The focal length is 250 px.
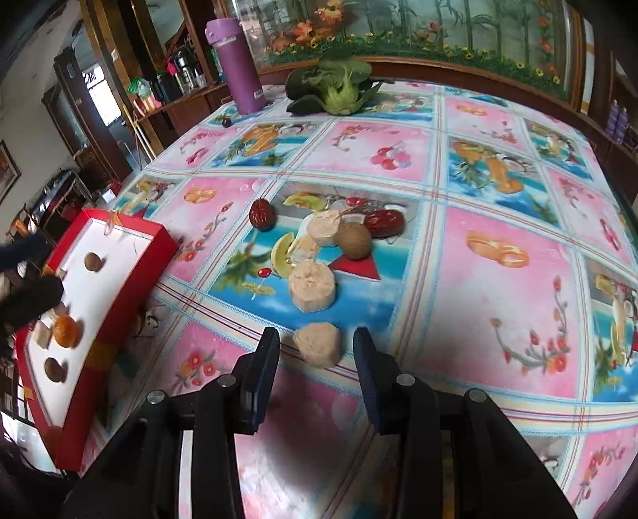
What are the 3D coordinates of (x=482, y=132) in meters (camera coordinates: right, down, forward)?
(0.223, -0.184, 0.235)

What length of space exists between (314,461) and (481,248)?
0.543 ft

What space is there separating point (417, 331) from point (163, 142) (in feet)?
7.37

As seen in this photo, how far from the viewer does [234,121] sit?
38.1 cm

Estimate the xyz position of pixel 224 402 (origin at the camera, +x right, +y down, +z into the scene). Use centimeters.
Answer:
(-2.9, 4.2, 6.6)

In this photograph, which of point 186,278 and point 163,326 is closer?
point 163,326

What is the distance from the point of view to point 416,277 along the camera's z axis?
0.463 feet

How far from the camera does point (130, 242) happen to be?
0.21 metres

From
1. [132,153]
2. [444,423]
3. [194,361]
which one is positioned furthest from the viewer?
[132,153]

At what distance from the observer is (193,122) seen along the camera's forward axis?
1205 millimetres

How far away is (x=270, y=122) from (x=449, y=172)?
0.28 m

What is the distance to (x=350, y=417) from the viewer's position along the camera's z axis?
4.09 inches

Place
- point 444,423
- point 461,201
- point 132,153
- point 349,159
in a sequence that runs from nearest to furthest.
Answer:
1. point 444,423
2. point 461,201
3. point 349,159
4. point 132,153

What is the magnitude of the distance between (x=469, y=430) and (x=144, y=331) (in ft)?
0.67

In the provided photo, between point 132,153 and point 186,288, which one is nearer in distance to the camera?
point 186,288

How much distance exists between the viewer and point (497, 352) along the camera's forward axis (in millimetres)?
104

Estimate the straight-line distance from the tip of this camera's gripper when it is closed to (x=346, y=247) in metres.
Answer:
0.06

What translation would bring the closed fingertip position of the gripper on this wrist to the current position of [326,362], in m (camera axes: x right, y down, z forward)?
(0.004, 0.010, -0.013)

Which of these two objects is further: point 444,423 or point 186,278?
point 186,278

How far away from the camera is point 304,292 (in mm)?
132

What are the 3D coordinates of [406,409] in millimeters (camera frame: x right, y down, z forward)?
(29, 44, 65)

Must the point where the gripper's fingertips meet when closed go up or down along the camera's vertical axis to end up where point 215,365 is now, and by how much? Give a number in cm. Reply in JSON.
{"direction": "down", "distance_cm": 2.1}

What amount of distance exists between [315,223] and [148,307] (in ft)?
0.49

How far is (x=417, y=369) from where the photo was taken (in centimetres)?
11.1

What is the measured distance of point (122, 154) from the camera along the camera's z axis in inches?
92.95

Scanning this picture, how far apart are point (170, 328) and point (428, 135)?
321 mm

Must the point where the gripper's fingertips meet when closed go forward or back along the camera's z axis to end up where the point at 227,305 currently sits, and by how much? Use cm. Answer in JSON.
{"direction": "forward", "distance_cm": 2.5}
